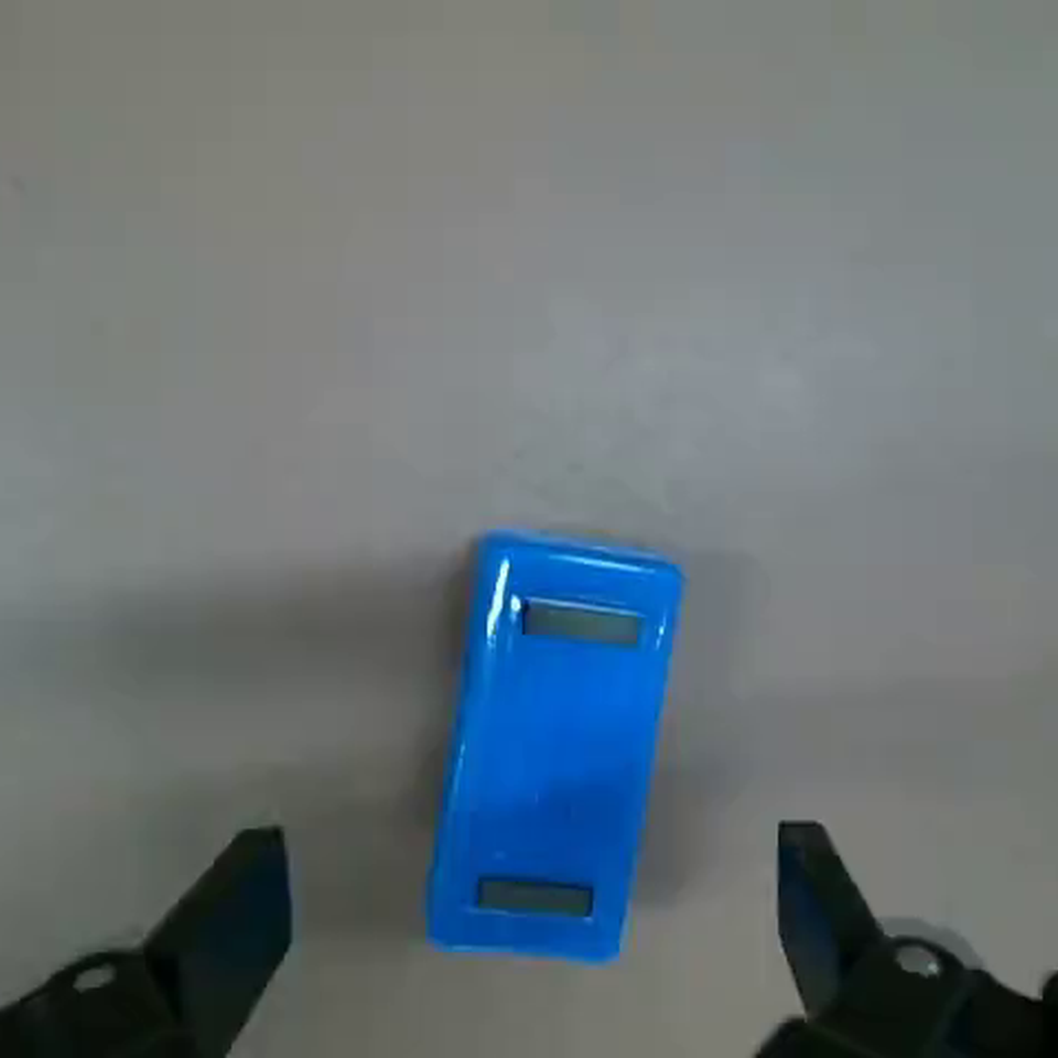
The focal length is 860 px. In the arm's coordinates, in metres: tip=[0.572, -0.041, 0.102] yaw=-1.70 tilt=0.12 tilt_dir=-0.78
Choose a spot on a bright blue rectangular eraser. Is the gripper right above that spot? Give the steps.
Bright blue rectangular eraser: pixel (571, 622)
Where the gripper would land: (537, 746)
Offset right in the image ≈ 0.009 m
Offset up in the image ≈ 0.031 m
Image right, in the arm's axes = (cos(yaw), sin(yaw)) = (cos(-1.70), sin(-1.70)) = (-0.129, -0.992)
Image up, in the arm's axes = (-sin(yaw), cos(yaw)) = (0.992, -0.129)
Move = offset right × image right + offset up × image up = 0.009 × (-0.129, -0.992) + 0.031 × (0.992, -0.129) = (0.030, -0.013) m
Target = tip + move = (0.572, -0.041) + (0.030, -0.013) = (0.602, -0.054) m
Distance to move = √(0.030² + (-0.013)²) = 0.033 m
Lined up (within 0.02 m)? 0.033 ≥ 0.02, so no
